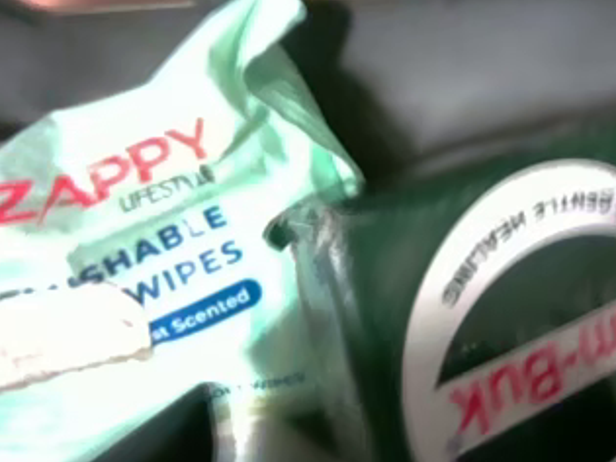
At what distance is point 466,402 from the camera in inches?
3.41

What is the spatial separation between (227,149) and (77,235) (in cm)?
2.4

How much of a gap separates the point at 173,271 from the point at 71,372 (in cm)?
2.6

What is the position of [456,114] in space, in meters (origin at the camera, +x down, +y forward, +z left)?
(-0.022, 0.118, -0.029)

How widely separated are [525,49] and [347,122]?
0.036 metres

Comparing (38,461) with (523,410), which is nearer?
(523,410)

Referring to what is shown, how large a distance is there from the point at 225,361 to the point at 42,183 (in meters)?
0.039

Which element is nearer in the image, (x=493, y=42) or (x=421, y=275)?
(x=421, y=275)

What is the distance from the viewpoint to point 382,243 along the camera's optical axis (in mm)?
84

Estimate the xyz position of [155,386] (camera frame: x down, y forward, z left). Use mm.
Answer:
(26, 113, 24)

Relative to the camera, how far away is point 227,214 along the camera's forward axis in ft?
0.334

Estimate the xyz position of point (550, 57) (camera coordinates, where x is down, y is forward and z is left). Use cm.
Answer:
(-3.3, 11.2, -4.5)

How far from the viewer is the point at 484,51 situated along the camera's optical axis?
0.113 m

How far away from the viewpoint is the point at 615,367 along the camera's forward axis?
92mm

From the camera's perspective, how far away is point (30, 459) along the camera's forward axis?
0.411 ft

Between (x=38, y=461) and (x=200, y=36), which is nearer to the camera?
(x=200, y=36)

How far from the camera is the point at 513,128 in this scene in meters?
0.117

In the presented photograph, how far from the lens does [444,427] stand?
0.284 feet

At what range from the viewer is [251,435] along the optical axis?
0.114 metres

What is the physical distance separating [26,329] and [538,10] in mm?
99
